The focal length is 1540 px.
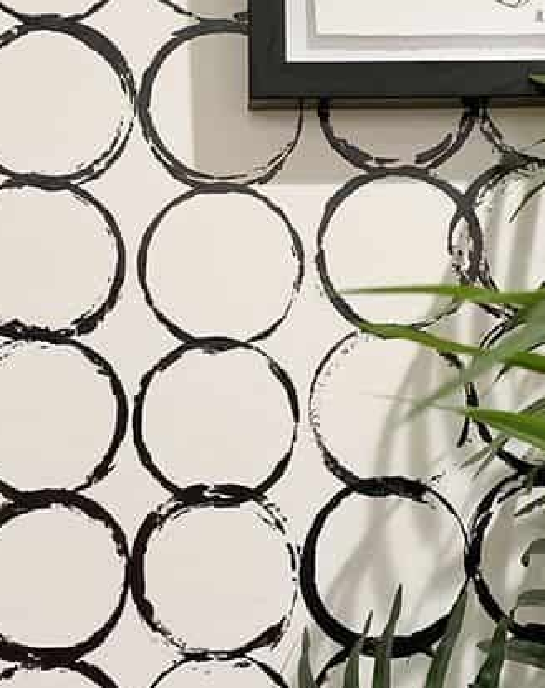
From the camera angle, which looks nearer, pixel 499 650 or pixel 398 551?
pixel 499 650

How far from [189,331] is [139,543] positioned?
15cm

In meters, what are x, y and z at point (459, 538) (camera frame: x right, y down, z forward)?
(0.13, 0.13, 1.06)

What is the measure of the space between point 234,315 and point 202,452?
3.8 inches

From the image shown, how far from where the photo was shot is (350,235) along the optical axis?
3.48ft

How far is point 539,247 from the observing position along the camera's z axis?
1.08 m

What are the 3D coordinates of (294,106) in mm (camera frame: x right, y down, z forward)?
(15, -162, 1053)

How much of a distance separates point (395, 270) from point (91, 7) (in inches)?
10.8

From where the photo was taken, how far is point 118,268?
41.3 inches

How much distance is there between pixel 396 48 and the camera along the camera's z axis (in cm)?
105

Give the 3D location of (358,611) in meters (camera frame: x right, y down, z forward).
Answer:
(0.06, 0.18, 1.06)

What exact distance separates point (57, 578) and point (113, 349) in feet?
0.53

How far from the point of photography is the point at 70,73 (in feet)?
3.44

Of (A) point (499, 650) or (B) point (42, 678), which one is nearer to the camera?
(A) point (499, 650)

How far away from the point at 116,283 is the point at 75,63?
0.15 m

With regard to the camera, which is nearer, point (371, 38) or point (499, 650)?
point (499, 650)

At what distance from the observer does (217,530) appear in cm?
105

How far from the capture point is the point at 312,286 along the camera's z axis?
3.47 feet

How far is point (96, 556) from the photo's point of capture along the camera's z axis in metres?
1.04

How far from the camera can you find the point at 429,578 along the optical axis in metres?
1.06

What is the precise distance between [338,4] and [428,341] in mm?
488
